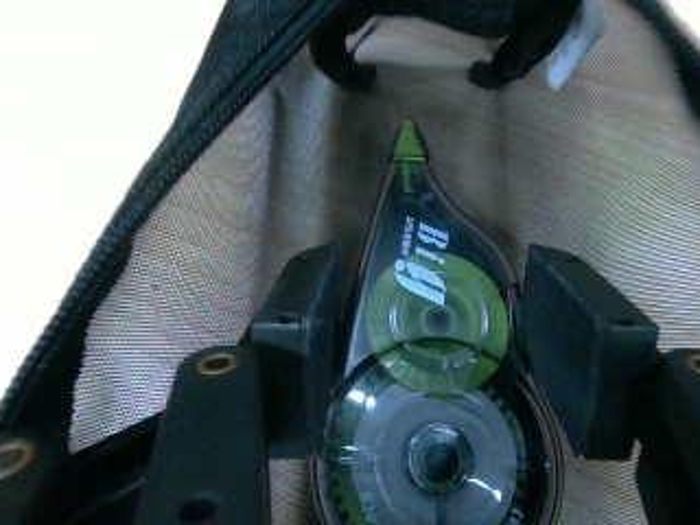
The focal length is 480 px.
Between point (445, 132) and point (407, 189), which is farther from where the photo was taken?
point (445, 132)

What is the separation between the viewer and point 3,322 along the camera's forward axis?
143 mm

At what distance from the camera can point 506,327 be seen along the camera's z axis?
8.9 cm

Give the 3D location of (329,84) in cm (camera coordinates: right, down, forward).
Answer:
(-0.6, -5.5, 14.8)

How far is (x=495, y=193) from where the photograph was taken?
0.453ft

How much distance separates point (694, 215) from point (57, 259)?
187 millimetres

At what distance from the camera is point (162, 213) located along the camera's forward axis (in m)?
0.145

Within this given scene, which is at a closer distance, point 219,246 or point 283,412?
point 283,412

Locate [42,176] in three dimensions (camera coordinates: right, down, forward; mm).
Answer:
(-93, -26, 150)

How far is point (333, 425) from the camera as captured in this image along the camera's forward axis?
0.276ft

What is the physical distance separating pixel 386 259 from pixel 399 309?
1.1 centimetres

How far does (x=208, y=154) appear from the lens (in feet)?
0.483

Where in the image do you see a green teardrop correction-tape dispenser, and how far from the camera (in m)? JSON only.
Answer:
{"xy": [427, 359], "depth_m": 0.085}

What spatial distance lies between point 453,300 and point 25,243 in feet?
0.424

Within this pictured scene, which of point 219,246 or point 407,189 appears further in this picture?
point 219,246

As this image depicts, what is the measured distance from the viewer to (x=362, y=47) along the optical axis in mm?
150

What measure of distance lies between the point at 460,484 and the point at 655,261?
0.314ft

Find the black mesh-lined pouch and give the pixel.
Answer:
(633, 187)

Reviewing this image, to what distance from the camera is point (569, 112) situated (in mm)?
141
